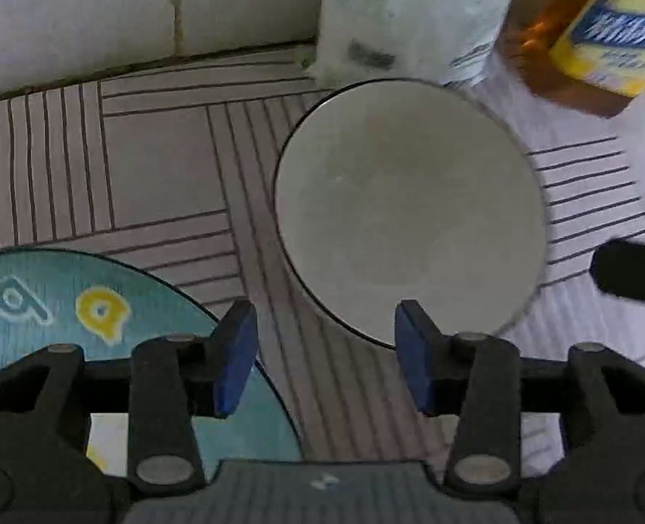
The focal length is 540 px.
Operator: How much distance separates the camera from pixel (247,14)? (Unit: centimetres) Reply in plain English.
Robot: Looking through the camera, pixel (247,14) is about 25.5 centimetres away.
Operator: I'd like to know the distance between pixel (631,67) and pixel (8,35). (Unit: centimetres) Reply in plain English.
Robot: The straight-line distance between pixel (631,67) and pixel (8,35) is 32.8 centimetres.
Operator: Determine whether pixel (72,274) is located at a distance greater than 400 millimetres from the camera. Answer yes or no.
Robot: no
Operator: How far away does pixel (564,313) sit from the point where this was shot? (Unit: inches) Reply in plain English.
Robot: In this image, the depth of pixel (564,313) is roughly 10.1 inches.
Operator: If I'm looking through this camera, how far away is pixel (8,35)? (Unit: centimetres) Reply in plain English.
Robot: Looking through the camera, pixel (8,35) is about 21.4 centimetres away.
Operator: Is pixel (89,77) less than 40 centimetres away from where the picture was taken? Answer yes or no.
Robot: yes
